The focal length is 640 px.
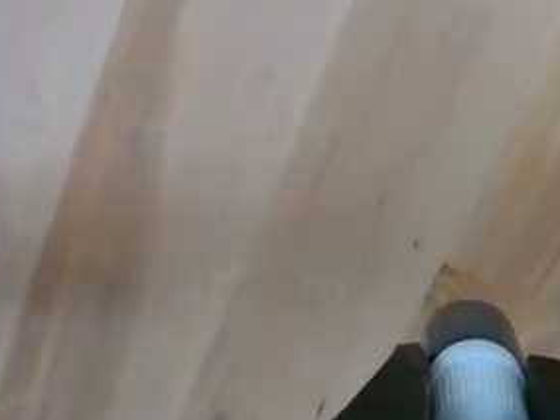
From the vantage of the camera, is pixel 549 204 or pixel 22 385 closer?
pixel 549 204

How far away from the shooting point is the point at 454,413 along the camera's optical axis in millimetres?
85

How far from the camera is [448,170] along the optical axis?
0.144 metres

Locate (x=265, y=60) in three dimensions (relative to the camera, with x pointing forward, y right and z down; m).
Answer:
(0.149, -0.002, -0.033)

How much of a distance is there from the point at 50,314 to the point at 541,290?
122mm

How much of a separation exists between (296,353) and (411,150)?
2.28 inches

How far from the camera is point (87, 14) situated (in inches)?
6.18

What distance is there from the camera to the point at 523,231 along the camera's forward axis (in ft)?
0.465

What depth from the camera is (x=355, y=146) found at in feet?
0.485

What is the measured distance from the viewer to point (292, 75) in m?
0.148

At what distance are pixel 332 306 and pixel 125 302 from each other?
0.051 meters

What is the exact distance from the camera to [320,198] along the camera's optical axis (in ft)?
0.499

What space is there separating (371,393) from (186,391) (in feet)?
0.317

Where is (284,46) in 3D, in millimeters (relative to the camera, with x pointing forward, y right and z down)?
(148, 2, -36)

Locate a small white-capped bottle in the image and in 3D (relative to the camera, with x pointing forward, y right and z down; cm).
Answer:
[474,401], at (8.5, 2.7, 2.7)

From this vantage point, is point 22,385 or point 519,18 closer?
point 519,18

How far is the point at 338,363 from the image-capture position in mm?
159
